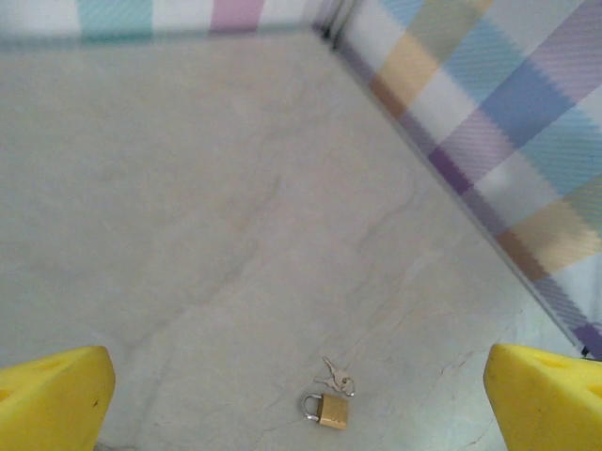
Could you estimate how far the surface at (482, 19) is from the camera?
51.2 centimeters
I need to know: is the surface at (395, 129) over 90 centimeters from the camera?
no
What's the camera depth reading for the surface at (474, 190)?
60.6 centimeters
Which is closest to the camera between the surface at (590, 259) and the surface at (296, 256)?
the surface at (296, 256)
Can you measure the surface at (395, 129) to the surface at (538, 15)?
22.3 centimeters
Estimate the distance between the camera and the surface at (538, 15).
46.5 centimeters
